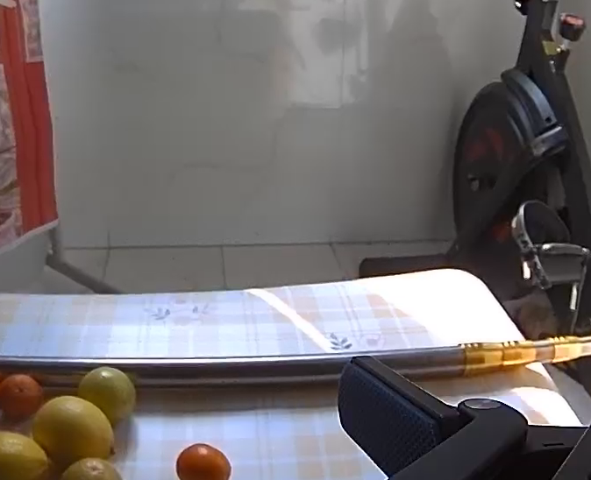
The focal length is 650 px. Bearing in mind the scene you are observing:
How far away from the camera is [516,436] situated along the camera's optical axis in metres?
0.088

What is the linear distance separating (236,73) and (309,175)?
337 mm

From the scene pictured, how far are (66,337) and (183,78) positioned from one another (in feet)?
3.425

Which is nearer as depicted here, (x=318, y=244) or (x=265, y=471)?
(x=265, y=471)

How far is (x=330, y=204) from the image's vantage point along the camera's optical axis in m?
1.768

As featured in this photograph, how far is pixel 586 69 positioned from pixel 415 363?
1144 mm

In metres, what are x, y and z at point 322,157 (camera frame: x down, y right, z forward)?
(-0.212, 0.072, 1.701)

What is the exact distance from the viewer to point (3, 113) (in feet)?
3.992

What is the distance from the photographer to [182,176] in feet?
5.415

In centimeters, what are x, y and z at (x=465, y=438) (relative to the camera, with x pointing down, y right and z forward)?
(2.8, 2.5, 8.8)

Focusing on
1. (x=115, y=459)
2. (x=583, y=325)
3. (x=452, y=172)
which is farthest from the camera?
(x=452, y=172)

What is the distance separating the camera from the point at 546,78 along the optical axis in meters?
1.200

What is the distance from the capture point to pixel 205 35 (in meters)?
1.497

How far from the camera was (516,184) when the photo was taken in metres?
1.280

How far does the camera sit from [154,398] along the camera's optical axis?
0.549m

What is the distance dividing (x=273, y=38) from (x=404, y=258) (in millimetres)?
660

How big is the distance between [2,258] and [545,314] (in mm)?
1096

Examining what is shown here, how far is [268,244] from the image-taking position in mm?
1788

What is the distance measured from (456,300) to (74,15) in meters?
1.136

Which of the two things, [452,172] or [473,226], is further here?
[452,172]

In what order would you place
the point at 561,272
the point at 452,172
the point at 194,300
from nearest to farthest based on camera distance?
1. the point at 194,300
2. the point at 561,272
3. the point at 452,172

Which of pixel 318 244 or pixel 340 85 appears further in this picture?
pixel 318 244

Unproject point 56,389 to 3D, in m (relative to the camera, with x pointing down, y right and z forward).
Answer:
(0.134, -0.205, 0.539)
